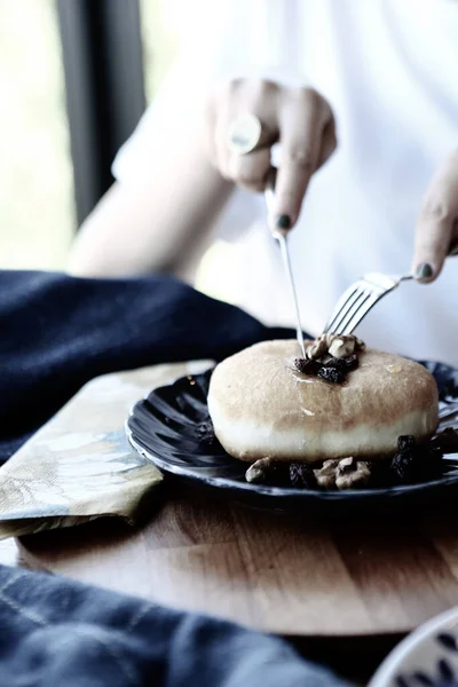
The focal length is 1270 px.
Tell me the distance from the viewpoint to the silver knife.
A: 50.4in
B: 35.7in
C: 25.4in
C

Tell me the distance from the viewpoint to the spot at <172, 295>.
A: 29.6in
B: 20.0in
A

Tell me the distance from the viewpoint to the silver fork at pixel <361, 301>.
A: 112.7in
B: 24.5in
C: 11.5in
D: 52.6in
B

